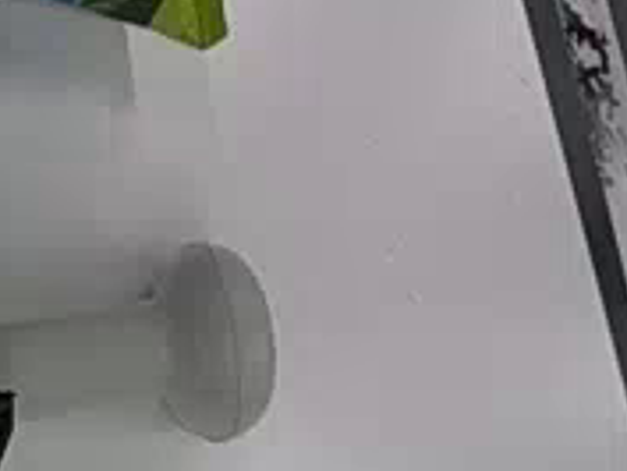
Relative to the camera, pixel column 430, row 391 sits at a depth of 41.8 cm.
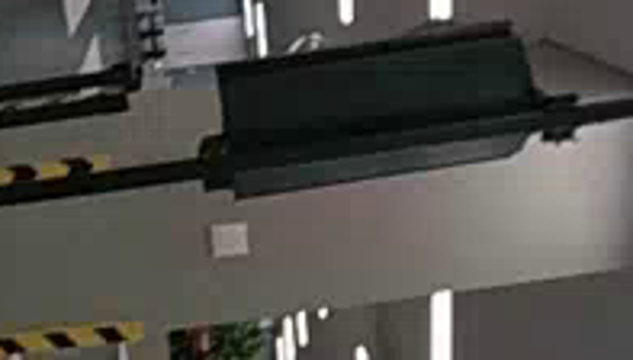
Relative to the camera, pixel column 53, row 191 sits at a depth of 148.4 cm.
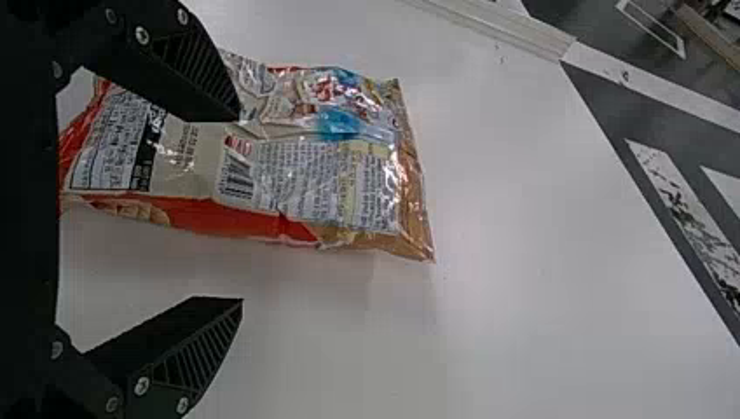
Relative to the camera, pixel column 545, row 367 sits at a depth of 25.7 cm.
